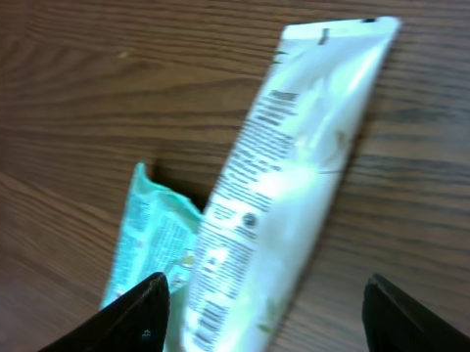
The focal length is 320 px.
Q: How far does the arm still need to advance before the fingertips are even with the white Pantene tube at (272, 194)? A rough figure will do.
A: 6cm
